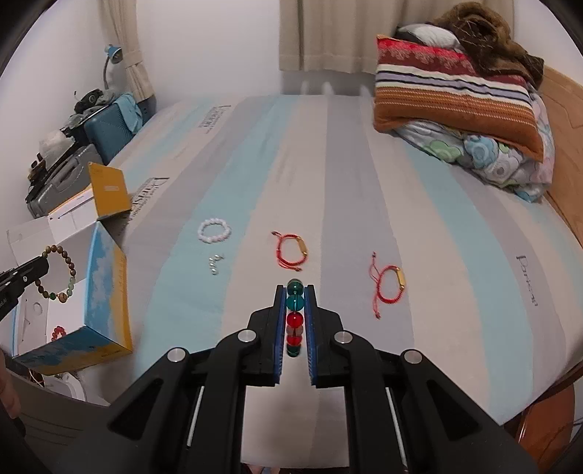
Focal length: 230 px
The range offset of the spot at pixel (258, 279) beyond the spot at pixel (394, 331) is 0.07 metres.
The spot at pixel (234, 247) has a depth from the camera of 0.42 metres.
Comparing how far the spot at pixel (228, 60) and the spot at pixel (407, 208) are from the camera, the farther is the spot at pixel (228, 60).
The distance between the lens and the spot at pixel (146, 198) is 0.56 metres.
